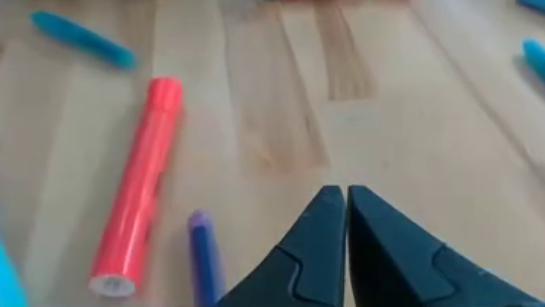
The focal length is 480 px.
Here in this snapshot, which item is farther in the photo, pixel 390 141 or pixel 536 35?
pixel 536 35

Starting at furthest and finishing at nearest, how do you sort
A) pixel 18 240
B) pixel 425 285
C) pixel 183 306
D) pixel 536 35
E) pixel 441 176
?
pixel 536 35 > pixel 441 176 > pixel 18 240 > pixel 183 306 > pixel 425 285

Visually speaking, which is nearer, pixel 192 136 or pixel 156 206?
pixel 156 206

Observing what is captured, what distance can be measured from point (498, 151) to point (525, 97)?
0.181 ft

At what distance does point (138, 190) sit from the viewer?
0.209 metres

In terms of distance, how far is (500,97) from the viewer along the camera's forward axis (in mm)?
272

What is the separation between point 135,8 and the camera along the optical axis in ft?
1.119

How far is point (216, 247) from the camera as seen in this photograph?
20.3 centimetres

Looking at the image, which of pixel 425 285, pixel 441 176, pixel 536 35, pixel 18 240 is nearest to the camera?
pixel 425 285

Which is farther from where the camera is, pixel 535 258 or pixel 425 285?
pixel 535 258

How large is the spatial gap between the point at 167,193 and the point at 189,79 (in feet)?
0.284

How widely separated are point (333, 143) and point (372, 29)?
0.118 metres

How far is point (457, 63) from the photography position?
0.296m

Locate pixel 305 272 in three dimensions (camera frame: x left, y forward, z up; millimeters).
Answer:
(-5, 67, -17)

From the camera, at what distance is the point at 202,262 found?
0.194m

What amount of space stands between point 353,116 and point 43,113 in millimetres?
167

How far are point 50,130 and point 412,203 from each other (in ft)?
0.606

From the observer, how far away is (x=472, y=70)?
11.45 inches

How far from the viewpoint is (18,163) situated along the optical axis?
237 millimetres

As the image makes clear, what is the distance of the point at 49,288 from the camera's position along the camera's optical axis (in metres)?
0.192

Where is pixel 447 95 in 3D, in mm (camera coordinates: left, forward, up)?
(-103, 273, 34)

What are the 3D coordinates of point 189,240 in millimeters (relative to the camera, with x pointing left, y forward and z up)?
(34, 205, -36)

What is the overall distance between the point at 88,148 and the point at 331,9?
196 mm
